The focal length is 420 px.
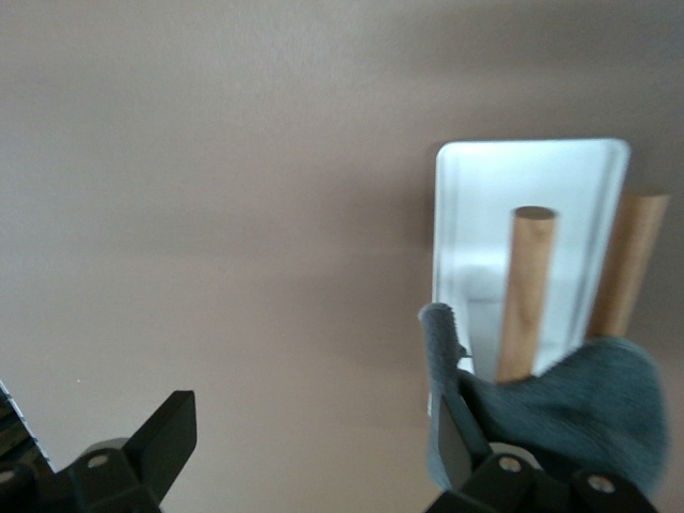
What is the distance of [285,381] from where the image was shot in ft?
1.265

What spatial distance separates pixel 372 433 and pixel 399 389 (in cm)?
6.6

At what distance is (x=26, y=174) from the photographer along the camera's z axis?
0.338 m

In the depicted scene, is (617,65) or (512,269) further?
(617,65)

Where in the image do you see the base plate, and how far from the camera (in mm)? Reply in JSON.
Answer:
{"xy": [481, 191], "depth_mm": 265}

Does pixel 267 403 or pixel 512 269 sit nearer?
pixel 512 269

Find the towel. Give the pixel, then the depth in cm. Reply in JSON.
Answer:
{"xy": [581, 410], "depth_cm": 15.7}

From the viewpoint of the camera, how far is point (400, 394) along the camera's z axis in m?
0.363

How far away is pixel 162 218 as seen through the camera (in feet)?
1.082

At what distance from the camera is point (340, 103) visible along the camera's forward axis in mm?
260

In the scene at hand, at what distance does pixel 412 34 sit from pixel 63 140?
0.270 metres

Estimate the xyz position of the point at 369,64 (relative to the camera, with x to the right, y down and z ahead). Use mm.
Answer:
(14, -117, 246)

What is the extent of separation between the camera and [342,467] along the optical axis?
0.428 metres

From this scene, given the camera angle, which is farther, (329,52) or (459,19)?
(329,52)

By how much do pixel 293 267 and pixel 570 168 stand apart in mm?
202

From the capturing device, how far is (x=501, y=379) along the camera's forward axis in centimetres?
17.8

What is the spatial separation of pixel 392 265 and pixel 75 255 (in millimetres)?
284

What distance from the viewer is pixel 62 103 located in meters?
0.301

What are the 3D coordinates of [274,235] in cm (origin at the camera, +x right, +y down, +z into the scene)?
(-5.4, -1.9, 31.5)
